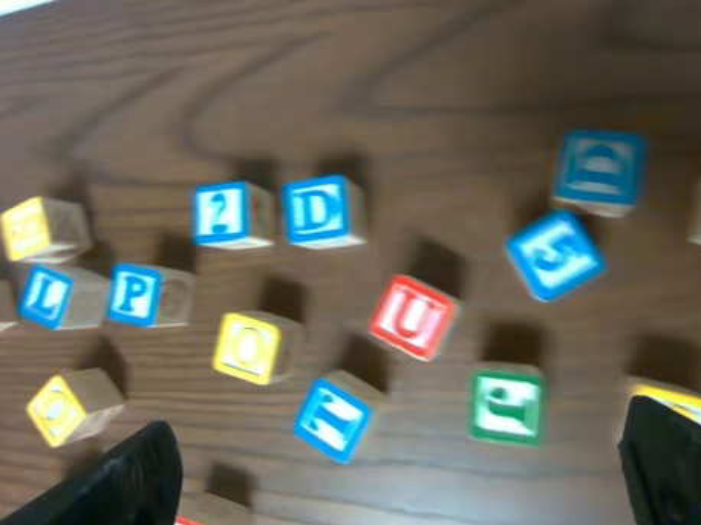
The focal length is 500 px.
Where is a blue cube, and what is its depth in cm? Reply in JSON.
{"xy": [322, 199], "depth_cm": 23.7}
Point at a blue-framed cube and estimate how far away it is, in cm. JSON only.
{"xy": [556, 259], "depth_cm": 20.9}
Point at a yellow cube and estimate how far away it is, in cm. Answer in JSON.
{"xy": [260, 335], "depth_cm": 24.2}
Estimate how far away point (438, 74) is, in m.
0.258
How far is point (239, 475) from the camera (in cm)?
27.4
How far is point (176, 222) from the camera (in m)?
0.292
